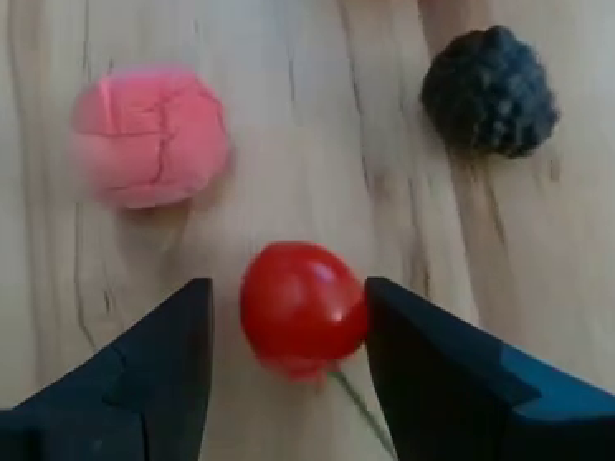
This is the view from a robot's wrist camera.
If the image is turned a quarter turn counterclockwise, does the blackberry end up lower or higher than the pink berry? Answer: Higher
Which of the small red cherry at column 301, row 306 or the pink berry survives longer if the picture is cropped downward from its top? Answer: The small red cherry
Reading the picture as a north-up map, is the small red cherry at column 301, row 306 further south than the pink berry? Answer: Yes
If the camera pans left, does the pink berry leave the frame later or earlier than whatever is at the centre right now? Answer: Later
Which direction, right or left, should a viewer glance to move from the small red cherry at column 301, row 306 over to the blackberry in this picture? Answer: Right
